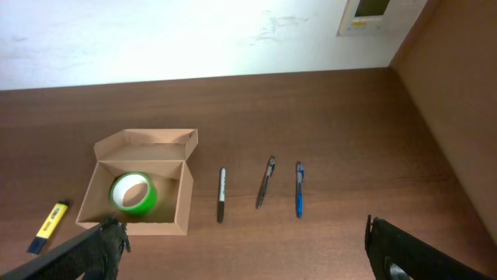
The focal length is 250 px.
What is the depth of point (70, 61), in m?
0.729
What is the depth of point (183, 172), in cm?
53.2
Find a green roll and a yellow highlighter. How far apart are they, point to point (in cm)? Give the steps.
Green roll: at (130, 179), depth ≈ 58.3 cm
Yellow highlighter: at (59, 209), depth ≈ 57.3 cm
Gap across the image ≈ 17.3 cm
Depth gap = 58.3 - 57.3 = 1.0 cm
Total distance = √(gap across the image² + depth gap²) = √(17.3² + 1.0²) = 17.3 cm
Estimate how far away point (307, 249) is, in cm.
53.5
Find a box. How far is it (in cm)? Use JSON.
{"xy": [149, 151], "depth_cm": 60.4}
